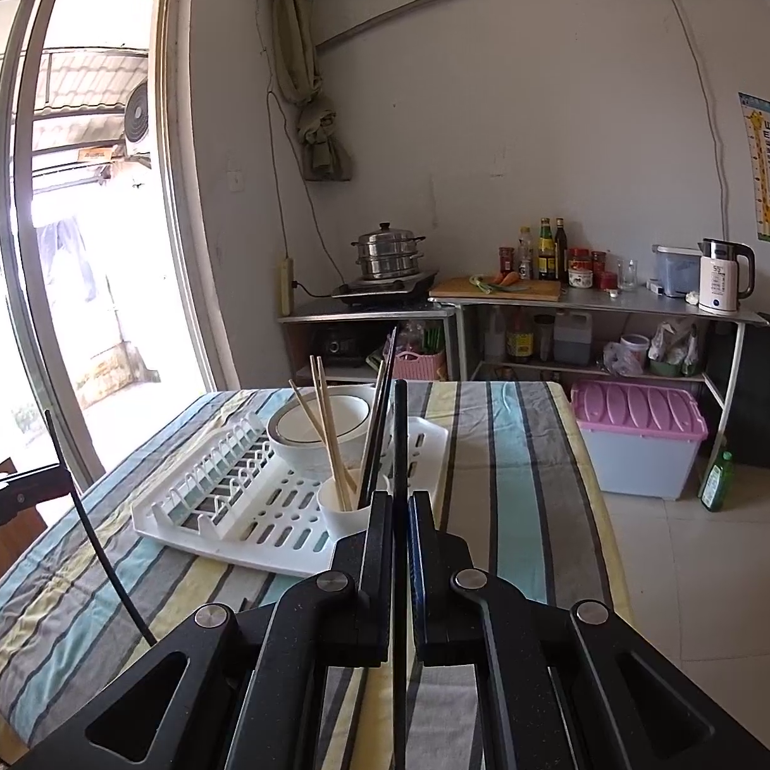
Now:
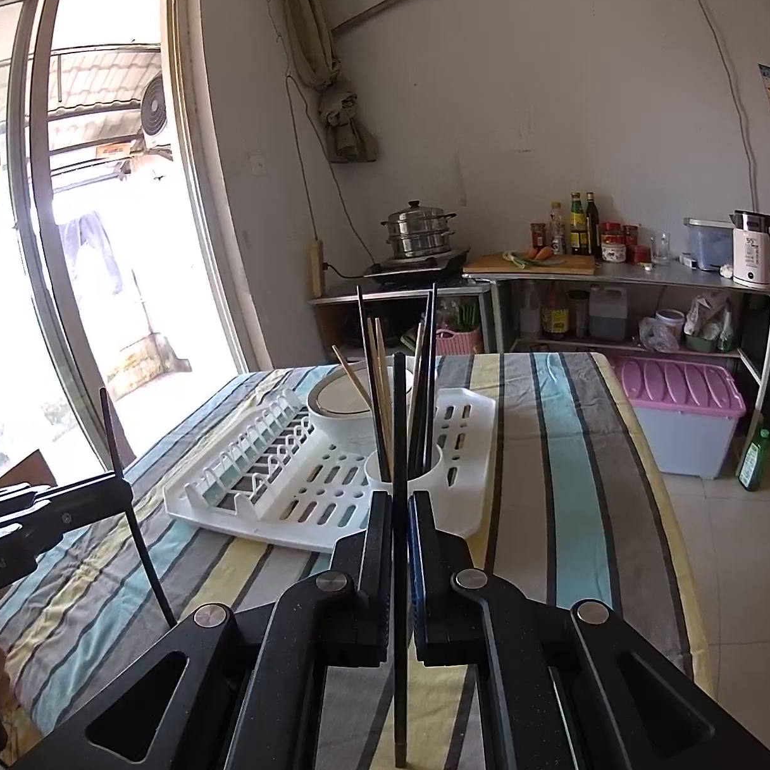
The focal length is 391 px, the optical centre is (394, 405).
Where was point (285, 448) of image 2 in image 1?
[246, 471]
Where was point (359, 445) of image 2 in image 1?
[314, 472]
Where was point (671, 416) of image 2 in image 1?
[632, 440]
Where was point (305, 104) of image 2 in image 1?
[284, 120]
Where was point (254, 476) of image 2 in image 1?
[217, 498]
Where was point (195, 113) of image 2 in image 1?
[176, 123]
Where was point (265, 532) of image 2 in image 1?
[226, 552]
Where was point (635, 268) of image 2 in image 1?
[601, 295]
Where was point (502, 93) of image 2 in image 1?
[478, 117]
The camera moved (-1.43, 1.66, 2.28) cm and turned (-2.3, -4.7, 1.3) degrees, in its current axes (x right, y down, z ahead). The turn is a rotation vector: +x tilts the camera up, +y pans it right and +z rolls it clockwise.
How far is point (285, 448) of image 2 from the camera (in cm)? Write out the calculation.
In image 1: (246, 471)
Lens distortion: too large to triangulate
Depth ~ 49.5 cm
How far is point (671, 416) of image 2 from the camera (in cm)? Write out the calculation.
In image 1: (632, 440)
Lens distortion: too large to triangulate
Depth ~ 104.4 cm
